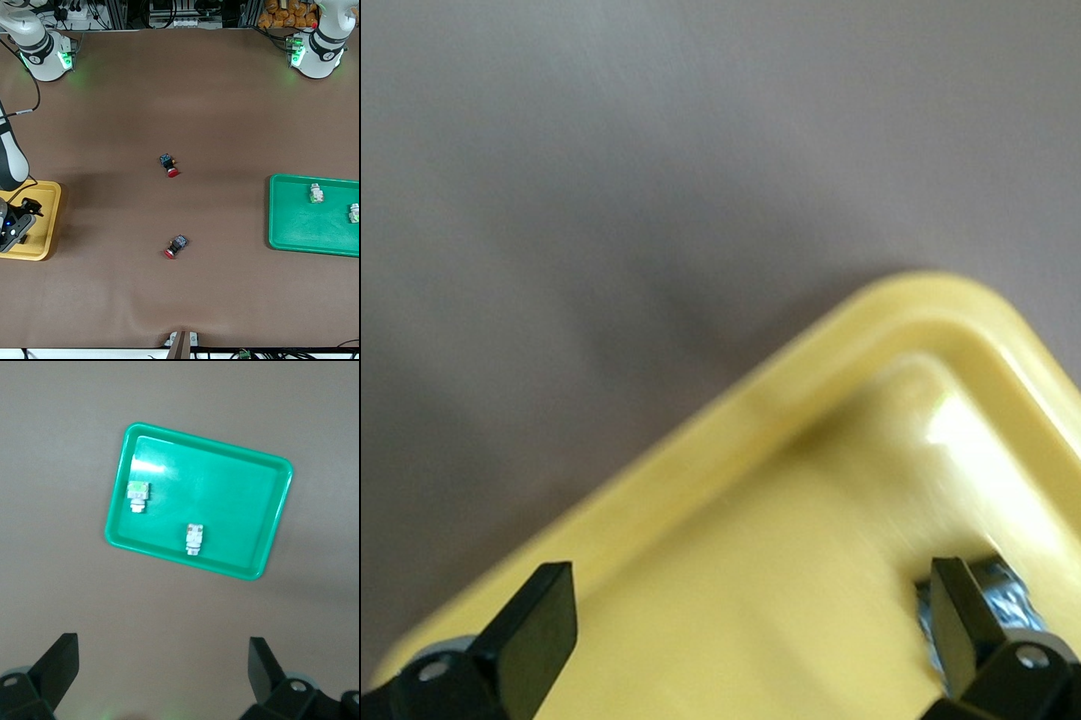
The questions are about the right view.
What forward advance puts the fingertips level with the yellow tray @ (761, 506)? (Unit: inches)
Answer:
~2.2 inches.
